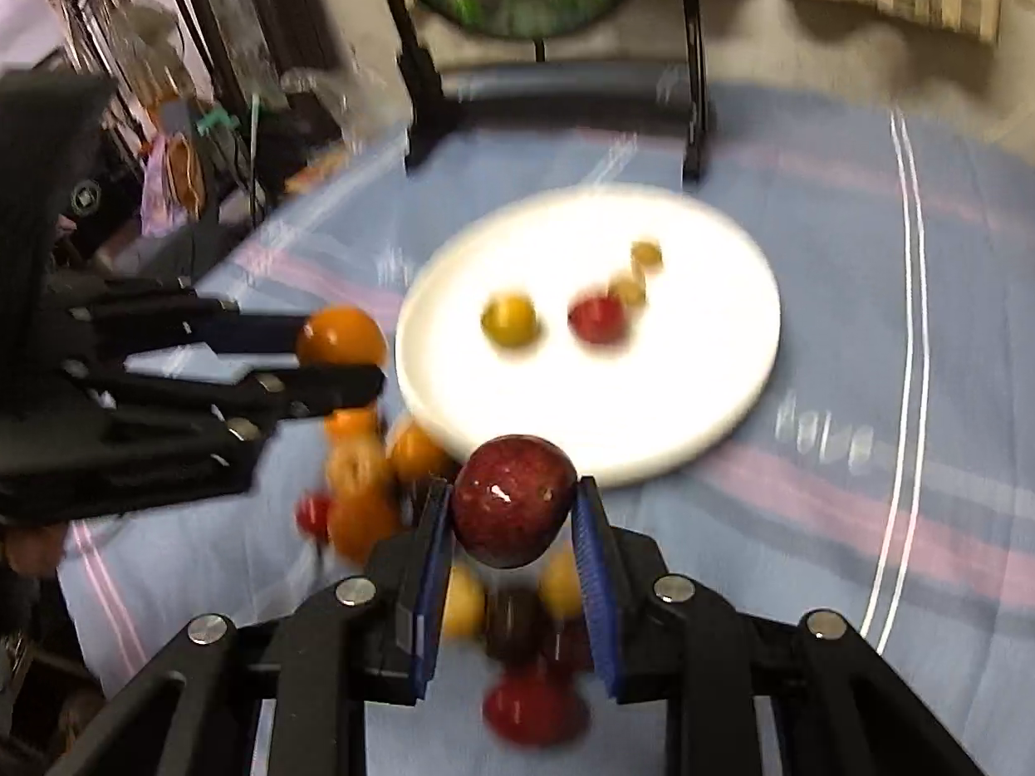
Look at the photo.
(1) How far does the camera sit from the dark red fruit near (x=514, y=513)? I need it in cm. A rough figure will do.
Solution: 10cm
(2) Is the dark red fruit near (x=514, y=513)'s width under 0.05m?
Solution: yes
